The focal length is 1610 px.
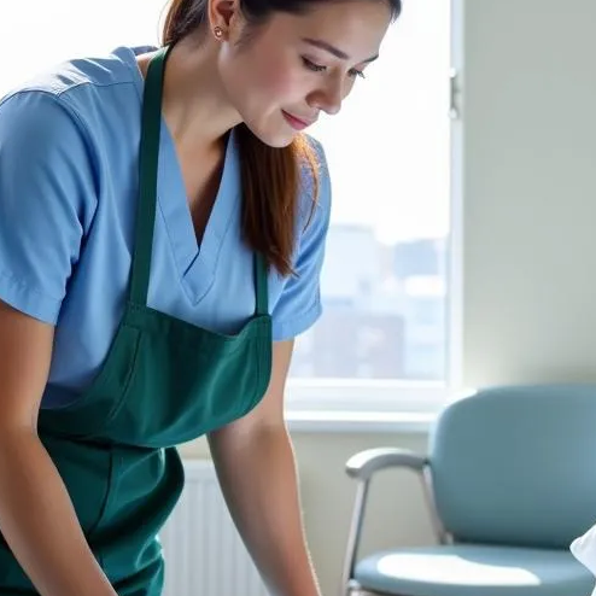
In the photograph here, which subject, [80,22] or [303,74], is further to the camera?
[80,22]

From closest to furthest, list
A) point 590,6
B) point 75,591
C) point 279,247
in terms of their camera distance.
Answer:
point 75,591 < point 279,247 < point 590,6

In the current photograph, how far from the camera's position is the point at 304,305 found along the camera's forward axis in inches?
74.3

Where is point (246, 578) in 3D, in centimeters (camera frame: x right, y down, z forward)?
(-12, 65, 376)

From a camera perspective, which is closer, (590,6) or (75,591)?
(75,591)

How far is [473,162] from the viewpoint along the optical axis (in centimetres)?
375

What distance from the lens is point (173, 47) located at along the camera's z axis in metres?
1.74

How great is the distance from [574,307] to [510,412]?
0.35 metres

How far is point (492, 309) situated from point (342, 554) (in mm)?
668

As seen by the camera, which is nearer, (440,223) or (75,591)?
(75,591)

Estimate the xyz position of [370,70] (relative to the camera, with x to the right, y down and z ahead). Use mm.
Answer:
(181, -564, 3986)

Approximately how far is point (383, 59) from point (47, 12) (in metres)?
0.87

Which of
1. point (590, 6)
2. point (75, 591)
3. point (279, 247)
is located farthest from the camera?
point (590, 6)

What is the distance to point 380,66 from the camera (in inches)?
157

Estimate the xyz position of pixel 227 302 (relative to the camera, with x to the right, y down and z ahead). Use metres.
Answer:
(-0.08, 0.00, 1.77)

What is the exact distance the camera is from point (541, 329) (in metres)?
3.72

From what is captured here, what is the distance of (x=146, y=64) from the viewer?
5.72ft

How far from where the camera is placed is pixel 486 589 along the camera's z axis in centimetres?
299

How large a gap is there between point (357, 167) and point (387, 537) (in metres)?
0.91

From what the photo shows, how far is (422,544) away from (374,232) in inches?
30.2

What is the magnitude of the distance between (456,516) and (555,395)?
0.34 m

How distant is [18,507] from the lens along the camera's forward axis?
1.50 m

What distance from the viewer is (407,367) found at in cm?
397
